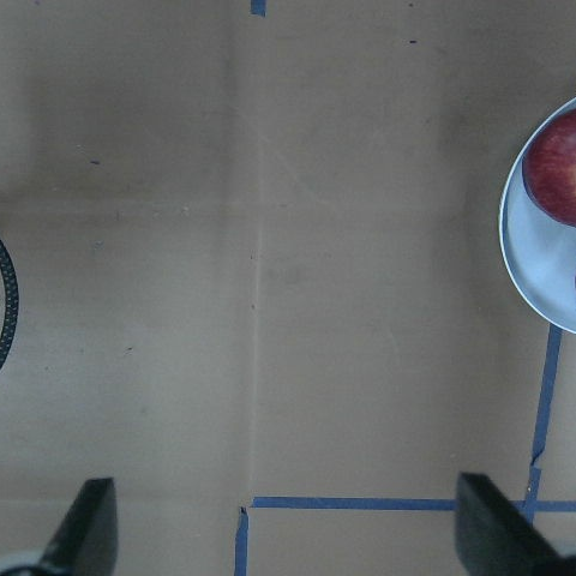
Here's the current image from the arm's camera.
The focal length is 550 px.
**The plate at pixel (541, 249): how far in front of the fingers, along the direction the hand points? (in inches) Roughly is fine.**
10 in forward.

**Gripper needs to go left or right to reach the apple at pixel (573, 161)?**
right

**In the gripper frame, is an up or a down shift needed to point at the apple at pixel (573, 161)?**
It's up in the gripper's frame.

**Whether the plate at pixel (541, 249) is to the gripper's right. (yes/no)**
yes

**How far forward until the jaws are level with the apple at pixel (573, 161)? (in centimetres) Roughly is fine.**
About 19 cm, forward only.

